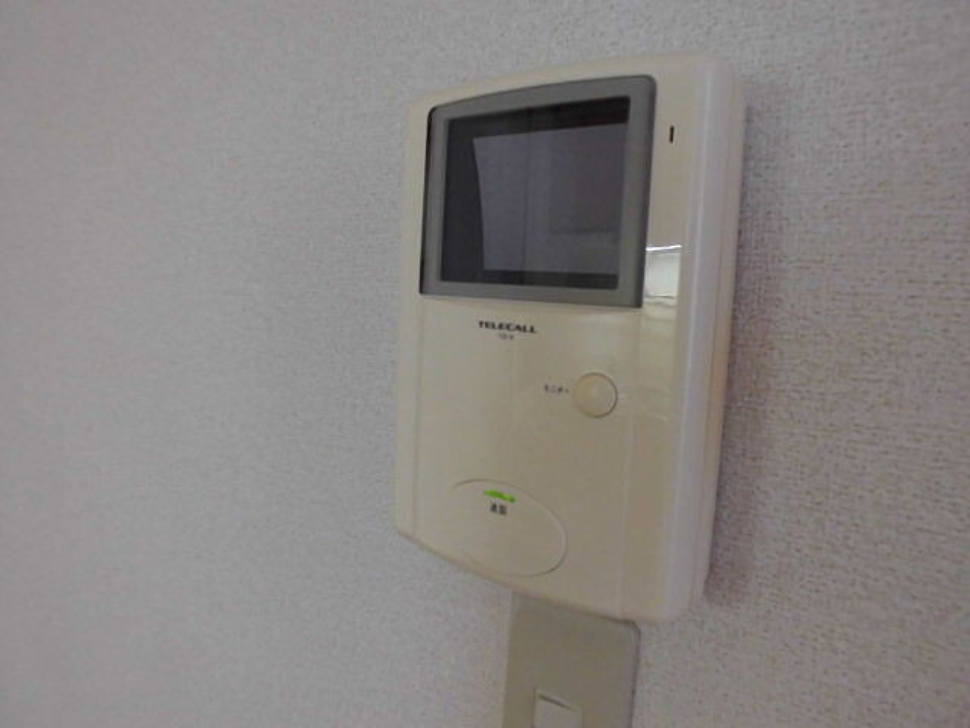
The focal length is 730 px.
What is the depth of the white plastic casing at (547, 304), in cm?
32.0
